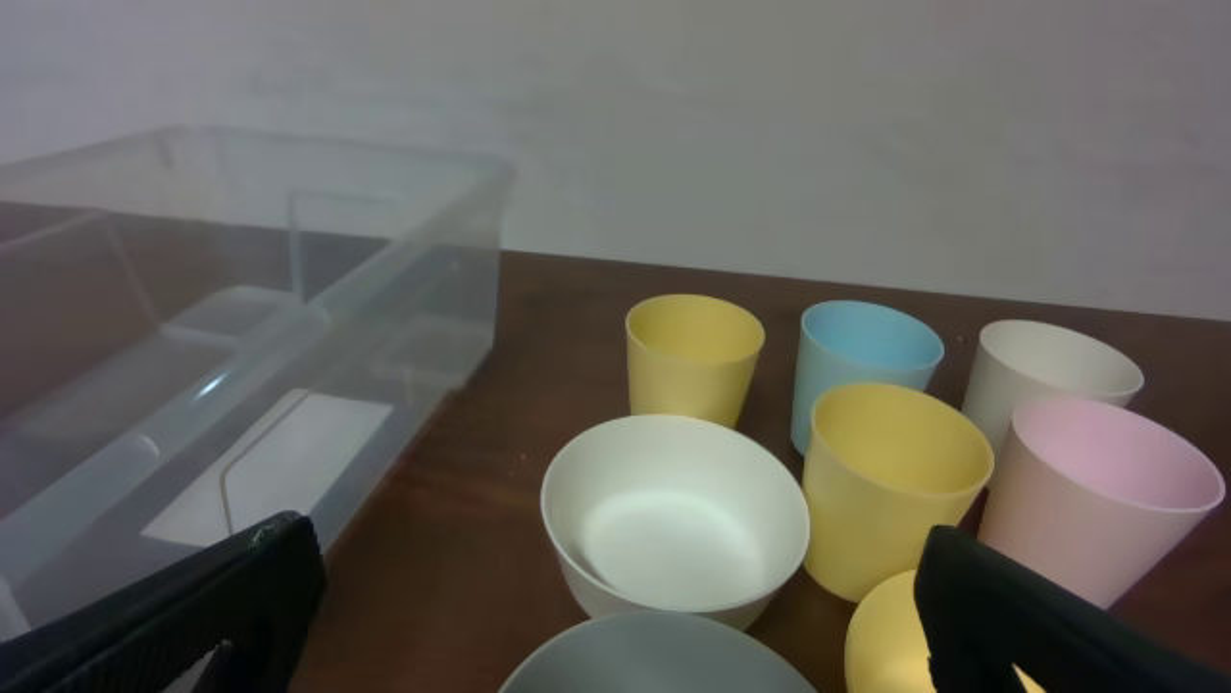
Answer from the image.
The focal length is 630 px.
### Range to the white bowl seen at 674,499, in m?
0.334 m

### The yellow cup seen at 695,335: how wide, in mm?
66 mm

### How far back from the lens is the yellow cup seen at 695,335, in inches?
14.9 in

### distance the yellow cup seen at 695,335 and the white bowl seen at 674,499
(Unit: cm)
10.0 cm

